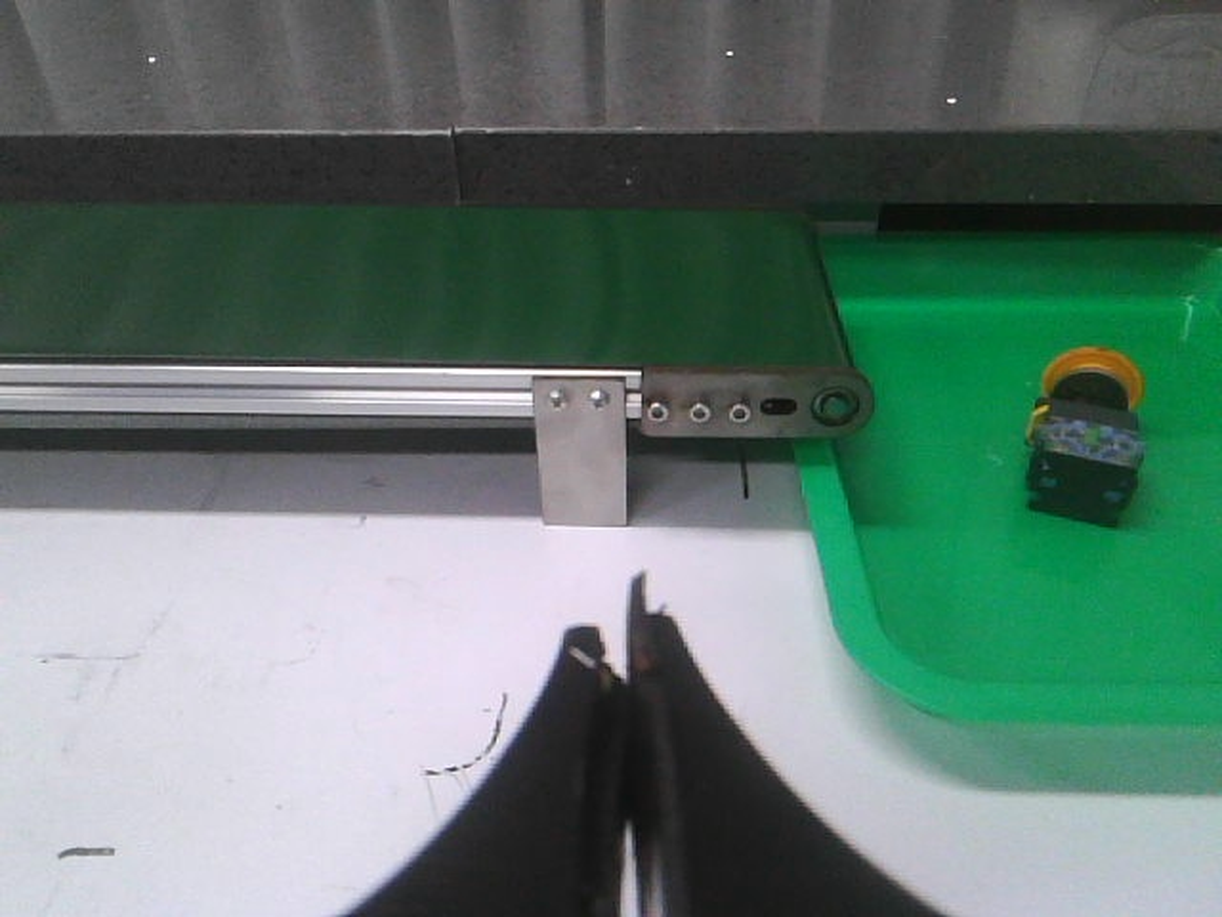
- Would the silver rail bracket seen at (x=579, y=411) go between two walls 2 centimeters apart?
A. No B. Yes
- A.
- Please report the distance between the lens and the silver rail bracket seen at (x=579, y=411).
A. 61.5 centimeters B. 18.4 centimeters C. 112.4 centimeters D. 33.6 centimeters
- D.
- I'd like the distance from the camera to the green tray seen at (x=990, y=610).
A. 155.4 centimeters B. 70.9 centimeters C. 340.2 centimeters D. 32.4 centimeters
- D.
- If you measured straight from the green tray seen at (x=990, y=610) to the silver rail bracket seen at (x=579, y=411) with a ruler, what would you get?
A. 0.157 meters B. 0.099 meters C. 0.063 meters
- A.
